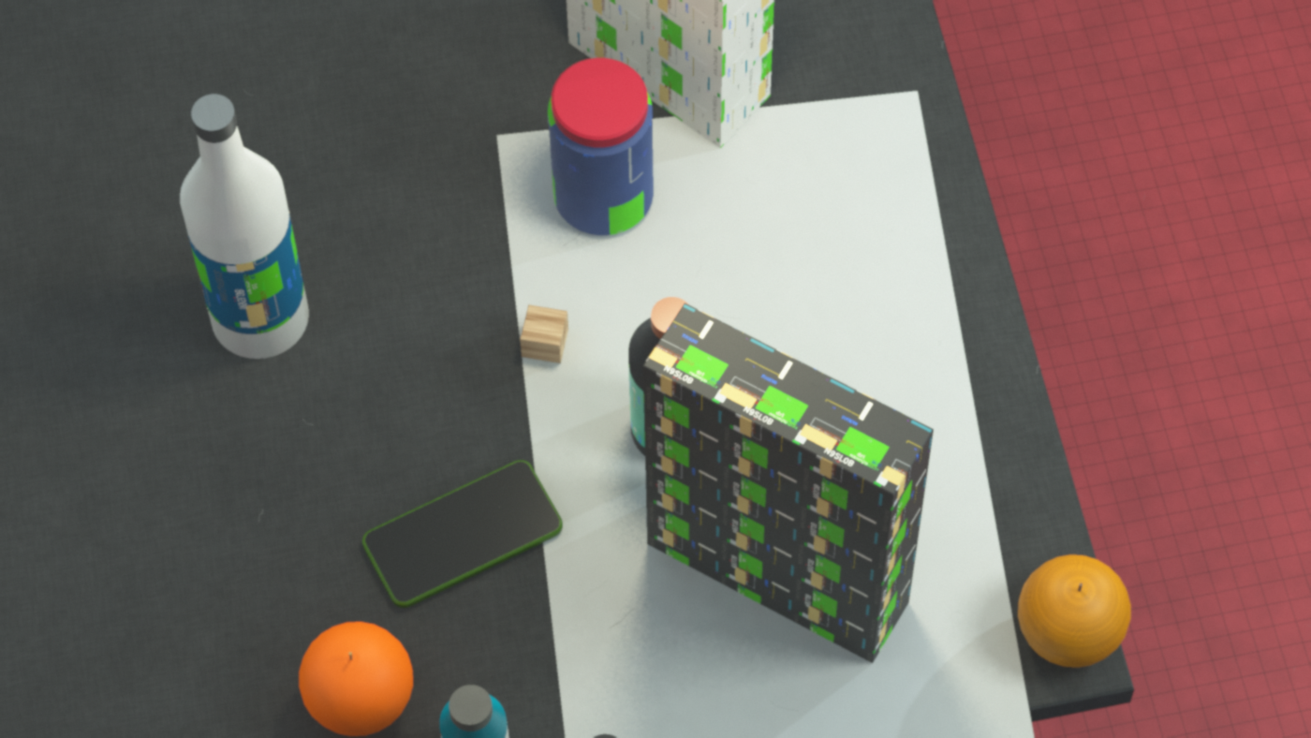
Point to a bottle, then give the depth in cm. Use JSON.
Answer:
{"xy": [242, 239], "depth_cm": 250.7}

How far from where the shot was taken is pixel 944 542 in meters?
2.593

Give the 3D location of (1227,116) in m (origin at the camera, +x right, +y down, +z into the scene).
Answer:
(0.612, -0.270, 3.694)

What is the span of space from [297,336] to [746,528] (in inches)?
16.65

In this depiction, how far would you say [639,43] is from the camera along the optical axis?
8.901 ft

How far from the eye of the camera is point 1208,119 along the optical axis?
3.692 m

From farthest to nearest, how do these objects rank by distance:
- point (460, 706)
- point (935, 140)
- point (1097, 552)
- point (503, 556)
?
1. point (1097, 552)
2. point (935, 140)
3. point (503, 556)
4. point (460, 706)

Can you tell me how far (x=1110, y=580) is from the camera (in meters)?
2.504

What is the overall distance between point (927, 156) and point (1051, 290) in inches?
34.49

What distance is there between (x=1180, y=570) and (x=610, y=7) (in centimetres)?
105.4

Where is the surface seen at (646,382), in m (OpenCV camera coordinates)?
(-0.006, 0.009, 2.354)

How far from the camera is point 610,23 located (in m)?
2.722

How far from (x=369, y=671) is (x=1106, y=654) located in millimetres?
534

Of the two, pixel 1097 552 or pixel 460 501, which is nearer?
pixel 460 501

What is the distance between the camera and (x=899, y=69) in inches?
109.73

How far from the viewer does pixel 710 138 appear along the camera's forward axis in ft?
9.028

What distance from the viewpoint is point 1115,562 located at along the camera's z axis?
11.335 feet
